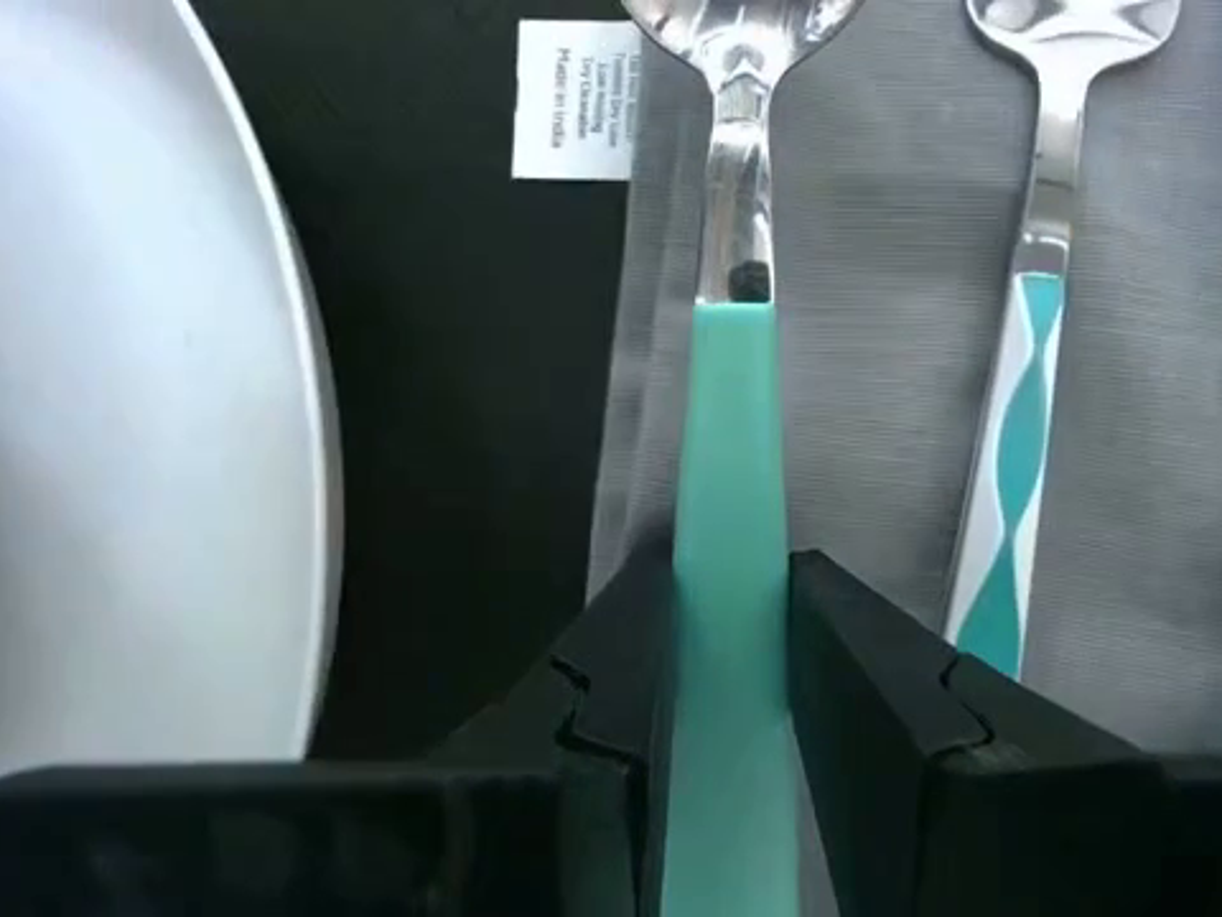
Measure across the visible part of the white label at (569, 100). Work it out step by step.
True size ~ 2.0 cm
Edges: (516, 97), (638, 104)
Size in the image = sqrt((638 - 516)**2 + (104 - 97)**2) = 122 px
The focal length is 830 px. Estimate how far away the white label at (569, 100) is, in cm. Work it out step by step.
Distance = focal length * true size / size in the image = 830 * 2.0 / 122 = 13.6 cm
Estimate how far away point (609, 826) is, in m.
0.04
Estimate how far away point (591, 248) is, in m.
0.13
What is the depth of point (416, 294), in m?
0.14
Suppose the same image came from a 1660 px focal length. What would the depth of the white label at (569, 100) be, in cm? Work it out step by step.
Distance = focal length * true size / size in the image = 1660 * 2.0 / 122 = 27.2 cm
